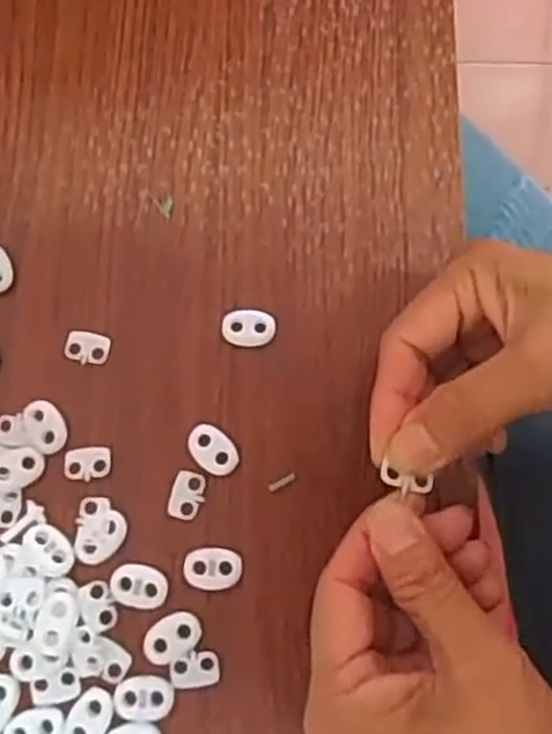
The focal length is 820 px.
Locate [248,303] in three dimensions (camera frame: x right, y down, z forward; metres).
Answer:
(-0.012, -0.028, 0.358)

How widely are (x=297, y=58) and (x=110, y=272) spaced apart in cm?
14.1

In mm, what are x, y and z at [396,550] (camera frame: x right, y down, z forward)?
(39, 59, 277)

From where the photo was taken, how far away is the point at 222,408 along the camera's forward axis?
0.354 meters

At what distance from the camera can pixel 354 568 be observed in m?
0.286

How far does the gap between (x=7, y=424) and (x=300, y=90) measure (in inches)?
8.01

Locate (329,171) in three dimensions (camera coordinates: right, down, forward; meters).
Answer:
(0.025, -0.091, 0.372)

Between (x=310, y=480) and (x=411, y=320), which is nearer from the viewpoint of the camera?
(x=411, y=320)

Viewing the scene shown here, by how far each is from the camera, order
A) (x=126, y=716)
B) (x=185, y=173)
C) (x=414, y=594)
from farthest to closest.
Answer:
(x=185, y=173) → (x=126, y=716) → (x=414, y=594)

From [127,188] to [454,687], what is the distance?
24.3 centimetres

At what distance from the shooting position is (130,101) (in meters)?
0.383

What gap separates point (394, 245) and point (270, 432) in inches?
4.00

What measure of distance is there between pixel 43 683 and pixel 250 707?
80 millimetres

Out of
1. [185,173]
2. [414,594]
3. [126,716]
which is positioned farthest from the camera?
[185,173]

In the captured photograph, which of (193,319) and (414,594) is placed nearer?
(414,594)

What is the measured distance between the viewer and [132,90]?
384 mm

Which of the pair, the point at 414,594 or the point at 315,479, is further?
the point at 315,479

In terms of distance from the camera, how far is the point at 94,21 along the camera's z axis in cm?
38.6

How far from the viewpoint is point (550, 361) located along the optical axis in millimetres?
267

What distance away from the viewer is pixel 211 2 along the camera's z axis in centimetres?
38.7

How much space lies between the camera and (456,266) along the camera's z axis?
0.296 metres

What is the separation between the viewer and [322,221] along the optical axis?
37.0 centimetres

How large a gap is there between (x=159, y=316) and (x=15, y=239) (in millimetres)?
75
